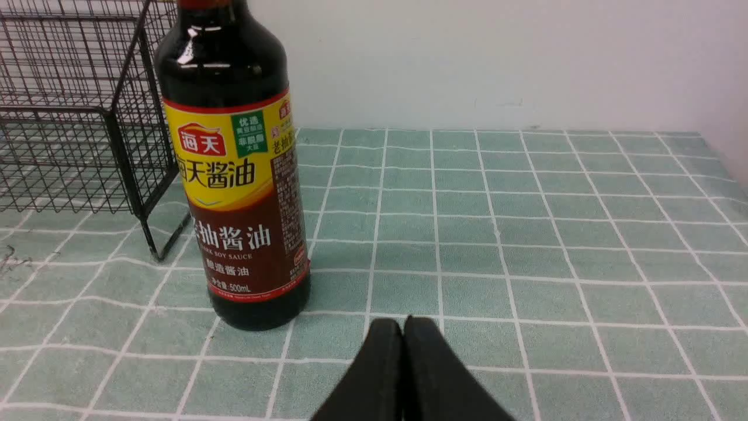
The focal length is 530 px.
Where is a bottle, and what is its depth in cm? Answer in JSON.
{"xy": [222, 73], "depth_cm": 22.6}
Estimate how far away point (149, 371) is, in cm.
30.1
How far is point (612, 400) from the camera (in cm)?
29.1
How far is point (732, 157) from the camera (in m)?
0.588
